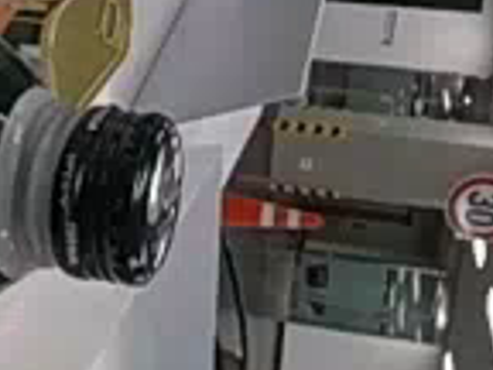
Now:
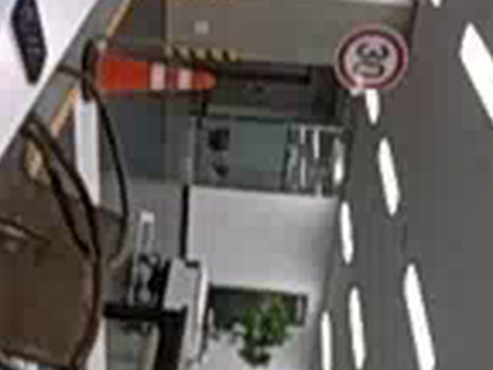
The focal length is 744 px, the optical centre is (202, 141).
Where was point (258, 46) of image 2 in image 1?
[362, 185]
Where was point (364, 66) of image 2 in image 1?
[475, 214]
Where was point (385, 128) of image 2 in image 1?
[492, 275]
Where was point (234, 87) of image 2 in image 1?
[332, 223]
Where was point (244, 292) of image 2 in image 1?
out of view
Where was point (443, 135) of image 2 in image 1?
out of view
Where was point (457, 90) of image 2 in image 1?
out of view
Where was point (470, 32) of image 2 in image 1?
out of view
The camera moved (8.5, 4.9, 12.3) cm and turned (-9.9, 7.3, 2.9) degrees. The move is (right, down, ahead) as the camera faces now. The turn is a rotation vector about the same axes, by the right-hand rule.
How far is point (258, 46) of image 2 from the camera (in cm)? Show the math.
Match in image 1: (362, 185)
Lens distortion: small
Without the rotation = (362, 185) rotated by (9.9, -7.3, -2.9) degrees = (264, 51)
Parallax in x = 264 - 258 = 6 px, too small to triangulate
Depth by eye ≈ 837.8 cm
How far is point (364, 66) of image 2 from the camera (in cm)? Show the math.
Match in image 1: (475, 214)
Lens distortion: small
Without the rotation = (475, 214) rotated by (9.9, -7.3, -2.9) degrees = (371, 74)
Parallax in y = 74 - 66 = 8 px, too small to triangulate
Depth by eye ≈ 484.6 cm
